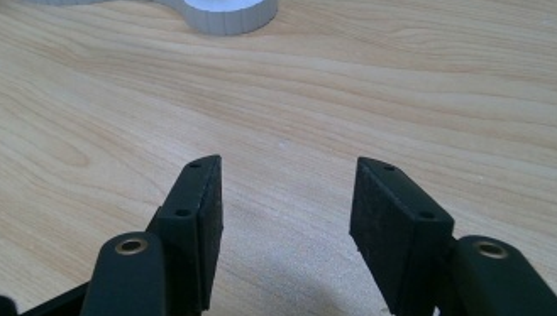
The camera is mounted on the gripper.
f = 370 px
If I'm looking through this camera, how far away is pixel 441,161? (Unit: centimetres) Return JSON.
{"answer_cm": 16}

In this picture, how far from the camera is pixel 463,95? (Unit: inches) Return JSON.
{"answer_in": 7}

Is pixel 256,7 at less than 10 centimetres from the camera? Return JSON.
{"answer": false}

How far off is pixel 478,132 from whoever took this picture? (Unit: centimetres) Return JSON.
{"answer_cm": 17}

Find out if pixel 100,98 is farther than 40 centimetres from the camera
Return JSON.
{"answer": false}

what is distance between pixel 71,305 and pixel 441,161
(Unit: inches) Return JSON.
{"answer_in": 6}

